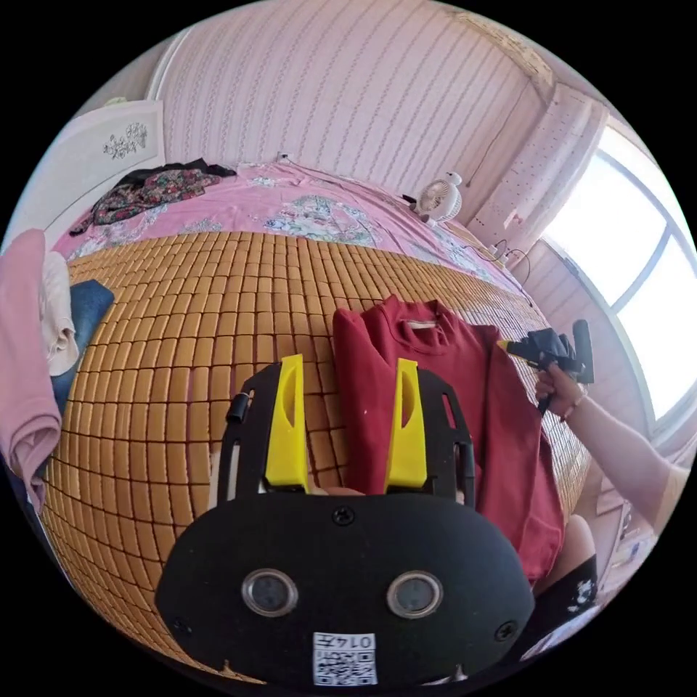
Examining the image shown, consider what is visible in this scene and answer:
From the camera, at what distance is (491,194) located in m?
1.377

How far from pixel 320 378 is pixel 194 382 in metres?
0.153

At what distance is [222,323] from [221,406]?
0.384 feet

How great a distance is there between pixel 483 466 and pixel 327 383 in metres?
0.274

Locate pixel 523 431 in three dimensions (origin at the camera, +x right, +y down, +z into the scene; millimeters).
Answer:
(343, 153, 302)

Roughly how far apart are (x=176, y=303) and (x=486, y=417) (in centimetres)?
54.0

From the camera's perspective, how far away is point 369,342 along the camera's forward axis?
0.241 m

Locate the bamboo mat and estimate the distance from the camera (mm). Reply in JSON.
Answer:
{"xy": [181, 348], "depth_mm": 203}

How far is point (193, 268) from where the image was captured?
0.278 meters

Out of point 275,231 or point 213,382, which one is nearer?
point 213,382

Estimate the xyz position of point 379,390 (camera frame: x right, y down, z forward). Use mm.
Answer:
(30, 39, 218)

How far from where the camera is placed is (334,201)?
688 mm

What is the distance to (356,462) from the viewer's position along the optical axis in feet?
0.624

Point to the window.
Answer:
[639, 305]

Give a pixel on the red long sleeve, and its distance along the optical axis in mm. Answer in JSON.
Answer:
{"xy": [468, 370], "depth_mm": 346}

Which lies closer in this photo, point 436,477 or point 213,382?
point 436,477

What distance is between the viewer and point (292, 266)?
1.194 ft

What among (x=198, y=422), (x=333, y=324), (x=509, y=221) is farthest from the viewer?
(x=509, y=221)

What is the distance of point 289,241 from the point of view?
41.5cm

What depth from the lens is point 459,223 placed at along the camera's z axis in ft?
4.723

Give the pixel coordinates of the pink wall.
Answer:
[348,109]
